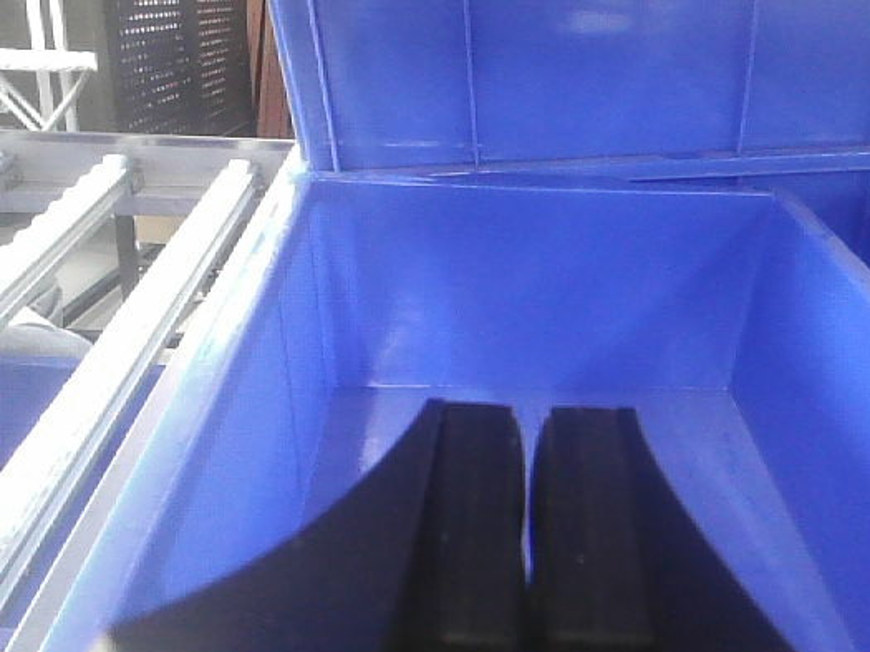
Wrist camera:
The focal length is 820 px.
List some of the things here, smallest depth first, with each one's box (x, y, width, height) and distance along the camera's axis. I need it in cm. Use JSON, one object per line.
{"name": "white metal rail", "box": [0, 161, 257, 450], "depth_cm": 51.5}
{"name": "white metal rail", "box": [0, 154, 131, 174], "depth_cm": 80.5}
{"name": "white metal rail", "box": [0, 131, 292, 85], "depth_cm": 101.9}

